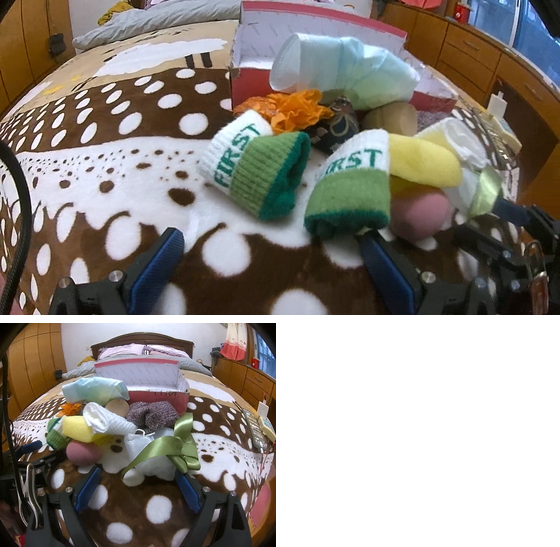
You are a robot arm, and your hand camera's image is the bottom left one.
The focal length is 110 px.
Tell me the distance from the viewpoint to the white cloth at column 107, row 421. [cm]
roughly 9.6 cm
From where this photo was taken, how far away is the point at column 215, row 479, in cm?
roughly 10.0 cm
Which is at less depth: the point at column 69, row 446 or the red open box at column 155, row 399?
the point at column 69, row 446
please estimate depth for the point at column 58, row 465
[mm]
roughly 121 mm
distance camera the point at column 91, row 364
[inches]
roughly 37.7 in
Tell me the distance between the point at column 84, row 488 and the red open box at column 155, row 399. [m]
roughly 0.170 m
